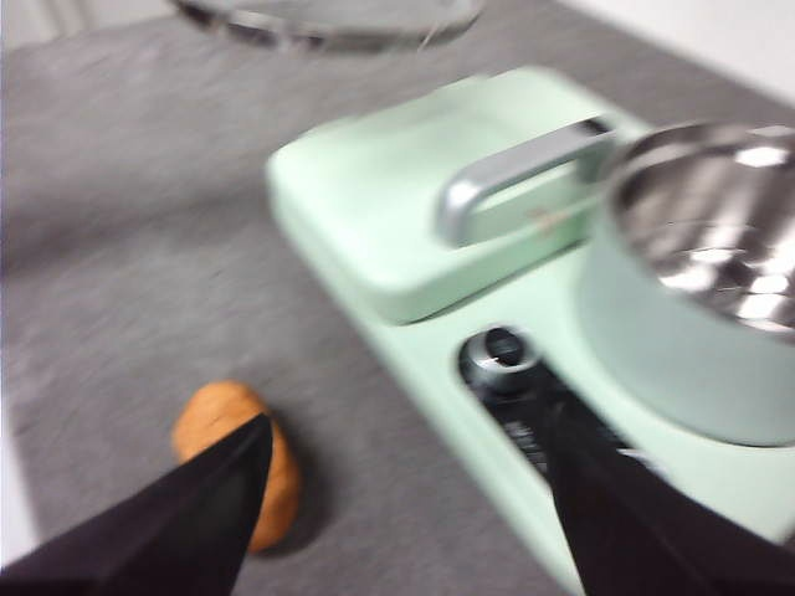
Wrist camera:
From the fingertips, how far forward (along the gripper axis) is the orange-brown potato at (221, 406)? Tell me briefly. Approximately 15.4 cm.
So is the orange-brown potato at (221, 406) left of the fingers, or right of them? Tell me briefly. Hmm, left.
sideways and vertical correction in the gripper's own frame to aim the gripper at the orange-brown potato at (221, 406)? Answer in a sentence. It's 10.0 cm to the left and 9.1 cm down in the gripper's frame.
